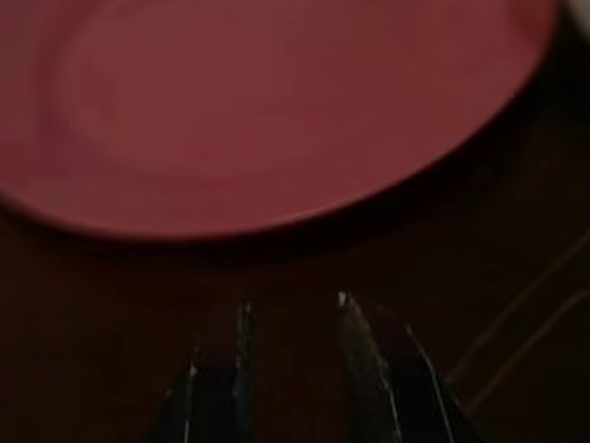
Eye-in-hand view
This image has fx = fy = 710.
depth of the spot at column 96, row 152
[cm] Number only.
22.1
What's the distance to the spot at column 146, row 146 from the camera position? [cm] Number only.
22.2
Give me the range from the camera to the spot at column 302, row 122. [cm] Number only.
21.8
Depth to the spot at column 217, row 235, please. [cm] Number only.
17.7
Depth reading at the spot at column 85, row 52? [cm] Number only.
26.0
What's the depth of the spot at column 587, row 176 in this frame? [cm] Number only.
19.1
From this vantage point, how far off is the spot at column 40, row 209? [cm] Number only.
19.2
